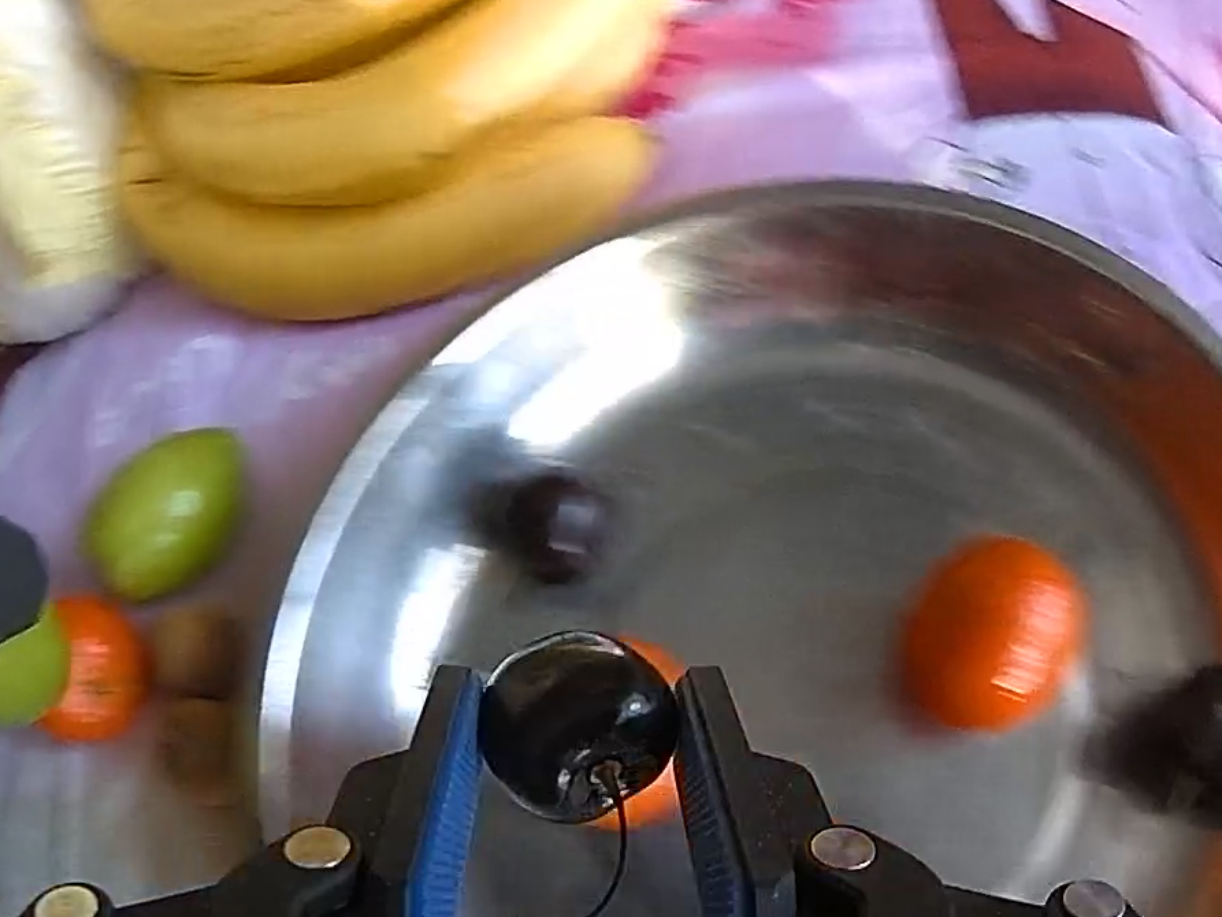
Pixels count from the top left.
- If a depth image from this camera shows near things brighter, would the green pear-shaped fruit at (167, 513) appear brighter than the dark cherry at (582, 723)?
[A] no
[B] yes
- A
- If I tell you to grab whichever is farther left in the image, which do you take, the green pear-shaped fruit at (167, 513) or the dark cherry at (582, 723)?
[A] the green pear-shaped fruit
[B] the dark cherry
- A
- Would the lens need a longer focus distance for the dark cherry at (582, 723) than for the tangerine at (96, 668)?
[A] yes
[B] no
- B
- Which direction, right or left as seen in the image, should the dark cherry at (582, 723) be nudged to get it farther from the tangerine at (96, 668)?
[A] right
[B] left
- A
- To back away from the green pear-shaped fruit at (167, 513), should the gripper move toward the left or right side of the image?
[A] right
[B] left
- A
